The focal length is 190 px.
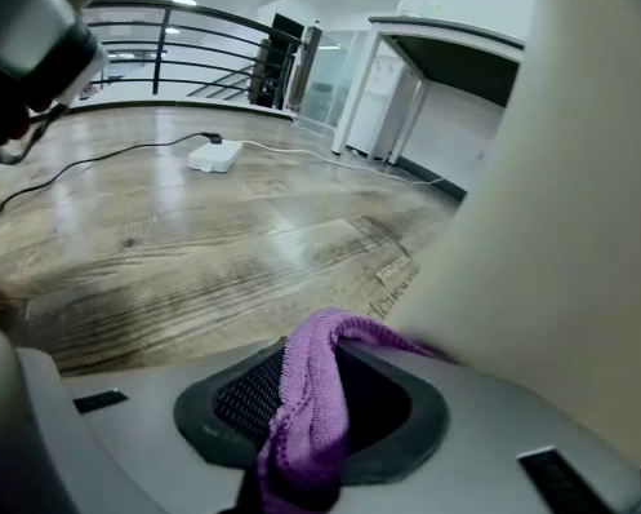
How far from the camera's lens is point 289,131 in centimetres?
123.6

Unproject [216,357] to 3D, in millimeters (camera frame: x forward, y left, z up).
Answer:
(77, 46, -46)

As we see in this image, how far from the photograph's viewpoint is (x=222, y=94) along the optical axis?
2282mm

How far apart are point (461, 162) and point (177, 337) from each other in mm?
1656

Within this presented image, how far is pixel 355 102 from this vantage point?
2.675ft

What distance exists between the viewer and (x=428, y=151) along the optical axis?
4.125ft

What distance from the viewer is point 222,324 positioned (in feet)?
0.52

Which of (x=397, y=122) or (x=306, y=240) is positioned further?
(x=397, y=122)

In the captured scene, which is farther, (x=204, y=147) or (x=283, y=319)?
(x=204, y=147)

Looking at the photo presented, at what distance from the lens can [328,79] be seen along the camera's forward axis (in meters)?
1.90

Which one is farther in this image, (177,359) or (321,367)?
(177,359)

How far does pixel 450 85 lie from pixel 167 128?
5.620 ft

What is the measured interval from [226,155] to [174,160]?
0.13 m

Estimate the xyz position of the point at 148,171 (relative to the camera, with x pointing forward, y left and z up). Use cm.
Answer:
(30.5, 36.0, 17.6)

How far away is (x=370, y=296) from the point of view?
0.785 ft

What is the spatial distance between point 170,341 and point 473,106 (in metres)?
1.77

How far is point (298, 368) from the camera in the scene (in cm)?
8.8

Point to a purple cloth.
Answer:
[312,410]
